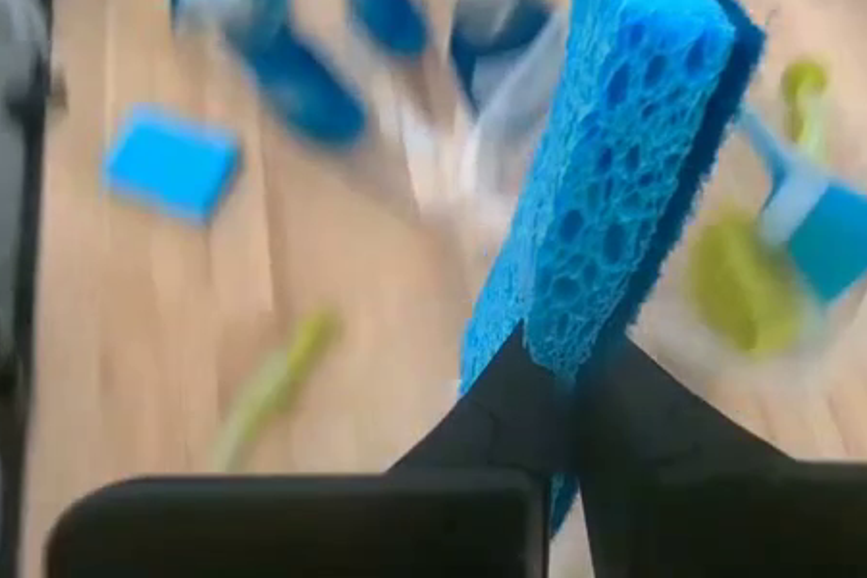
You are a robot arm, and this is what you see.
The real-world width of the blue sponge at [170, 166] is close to 67 millimetres.
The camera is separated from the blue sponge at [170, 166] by 484 millimetres.
